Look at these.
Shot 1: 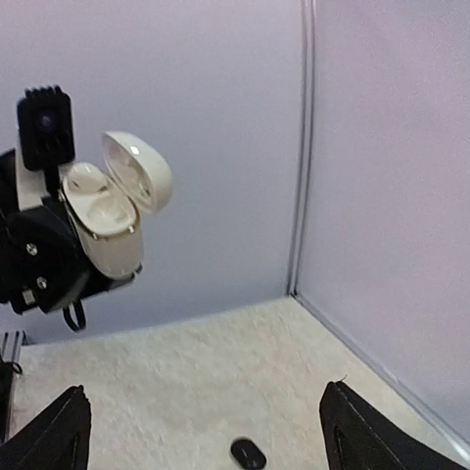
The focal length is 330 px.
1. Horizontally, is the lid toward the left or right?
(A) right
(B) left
B
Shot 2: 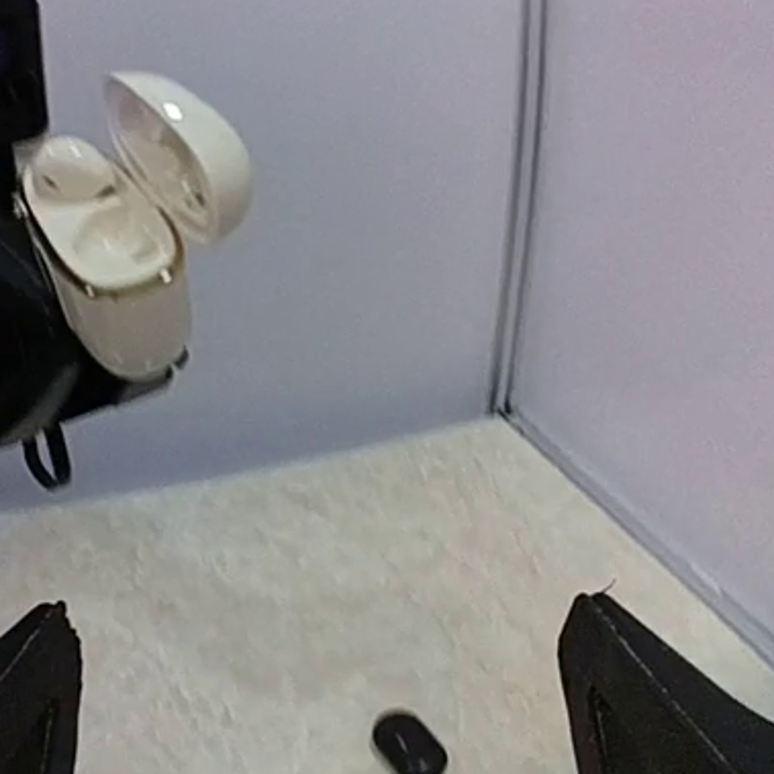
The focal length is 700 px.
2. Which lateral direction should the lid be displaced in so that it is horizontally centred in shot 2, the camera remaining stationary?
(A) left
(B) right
B
